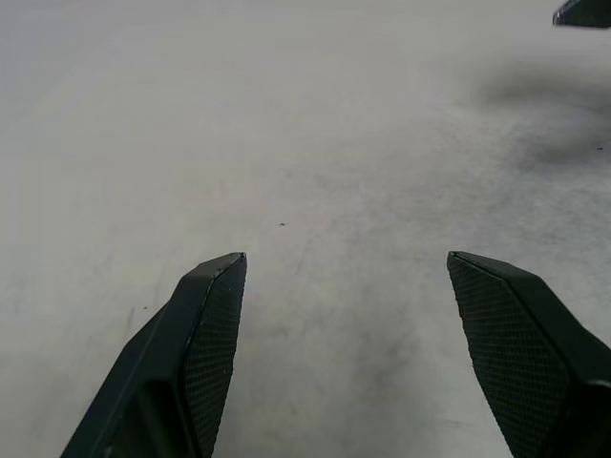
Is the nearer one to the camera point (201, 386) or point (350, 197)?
point (201, 386)

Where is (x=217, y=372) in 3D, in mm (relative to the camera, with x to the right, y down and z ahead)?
(-17, 28, 73)

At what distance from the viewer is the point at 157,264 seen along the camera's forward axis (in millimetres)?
164

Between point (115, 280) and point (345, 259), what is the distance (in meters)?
0.098

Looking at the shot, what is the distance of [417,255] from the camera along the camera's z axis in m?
0.165

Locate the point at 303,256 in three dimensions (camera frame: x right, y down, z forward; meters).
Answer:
(-0.001, 0.011, 0.165)

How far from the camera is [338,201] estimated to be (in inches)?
7.32

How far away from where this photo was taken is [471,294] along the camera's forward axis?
9.0cm

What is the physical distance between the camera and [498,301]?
0.076m

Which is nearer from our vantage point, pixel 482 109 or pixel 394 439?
pixel 394 439

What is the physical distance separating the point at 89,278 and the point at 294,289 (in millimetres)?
88

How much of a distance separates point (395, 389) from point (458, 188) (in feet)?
0.360

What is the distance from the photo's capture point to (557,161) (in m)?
0.202

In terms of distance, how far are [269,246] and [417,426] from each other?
0.091 metres

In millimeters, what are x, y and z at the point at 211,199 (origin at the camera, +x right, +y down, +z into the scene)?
(-47, -15, 188)

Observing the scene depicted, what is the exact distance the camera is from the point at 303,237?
17.2 cm

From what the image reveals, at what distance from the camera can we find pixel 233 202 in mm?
187

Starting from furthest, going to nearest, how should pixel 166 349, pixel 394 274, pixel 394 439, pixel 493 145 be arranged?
pixel 493 145 → pixel 394 274 → pixel 394 439 → pixel 166 349

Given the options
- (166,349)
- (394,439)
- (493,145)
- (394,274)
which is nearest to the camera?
(166,349)

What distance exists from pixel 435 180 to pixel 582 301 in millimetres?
83

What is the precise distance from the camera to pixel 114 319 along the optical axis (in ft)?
0.482

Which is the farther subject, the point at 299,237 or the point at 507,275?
the point at 299,237

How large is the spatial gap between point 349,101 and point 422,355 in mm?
165
